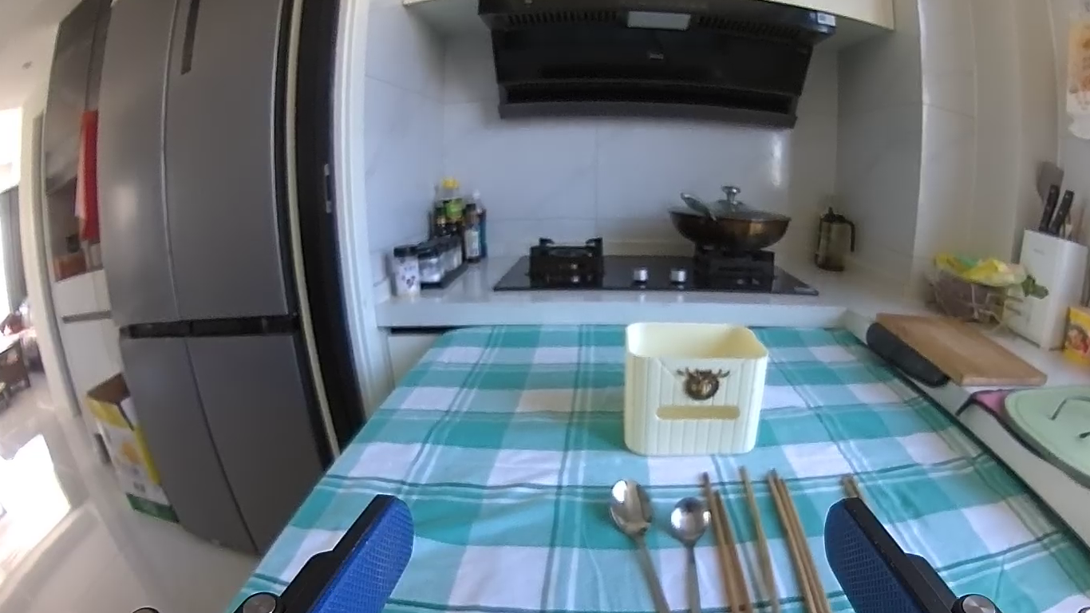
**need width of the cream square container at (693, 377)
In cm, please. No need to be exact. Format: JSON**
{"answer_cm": 16}

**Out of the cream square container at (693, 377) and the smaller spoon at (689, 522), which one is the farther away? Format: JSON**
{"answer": "cream square container"}

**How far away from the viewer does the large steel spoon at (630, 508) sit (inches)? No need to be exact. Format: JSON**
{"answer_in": 18}

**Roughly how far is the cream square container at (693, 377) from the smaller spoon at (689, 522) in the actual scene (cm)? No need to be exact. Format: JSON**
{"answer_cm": 16}

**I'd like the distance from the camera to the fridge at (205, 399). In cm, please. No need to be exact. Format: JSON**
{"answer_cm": 98}

